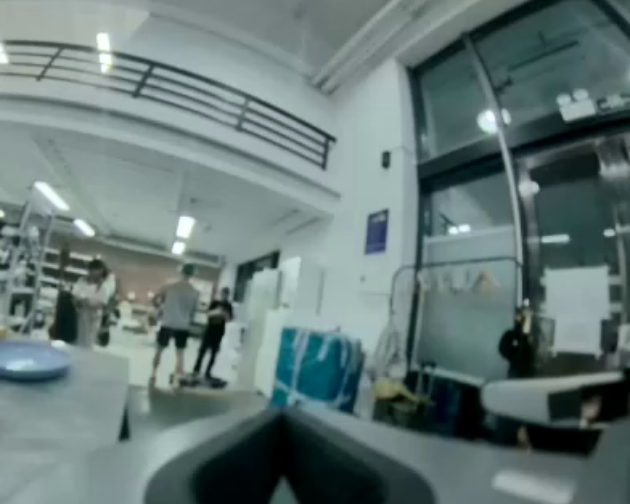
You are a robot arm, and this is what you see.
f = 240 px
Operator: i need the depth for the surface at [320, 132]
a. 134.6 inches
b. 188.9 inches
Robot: a
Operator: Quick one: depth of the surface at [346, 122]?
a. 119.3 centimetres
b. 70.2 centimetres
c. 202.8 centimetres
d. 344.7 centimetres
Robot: d
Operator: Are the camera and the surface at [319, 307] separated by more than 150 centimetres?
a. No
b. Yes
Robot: b
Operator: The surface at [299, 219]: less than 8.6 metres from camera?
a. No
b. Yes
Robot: b
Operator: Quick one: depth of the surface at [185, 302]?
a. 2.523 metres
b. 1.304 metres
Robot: a
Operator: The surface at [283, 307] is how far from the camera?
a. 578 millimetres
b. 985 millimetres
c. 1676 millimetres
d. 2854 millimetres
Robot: d
